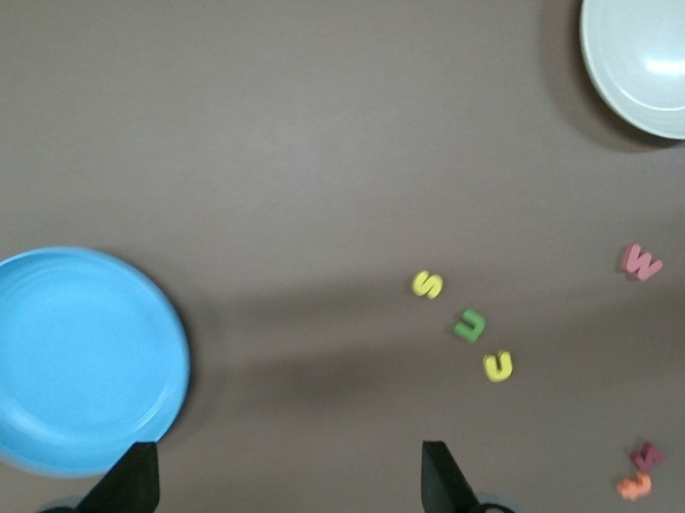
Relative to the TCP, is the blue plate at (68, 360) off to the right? No.
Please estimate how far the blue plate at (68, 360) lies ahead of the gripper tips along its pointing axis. Along where the gripper points, the separation between its tips and the blue plate at (68, 360) is 0.226m.
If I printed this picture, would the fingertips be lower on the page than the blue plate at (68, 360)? Yes.
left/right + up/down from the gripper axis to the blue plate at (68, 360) The sideways and vertical offset from the gripper's axis to the blue plate at (68, 360) is 0.212m to the left and 0.027m down.
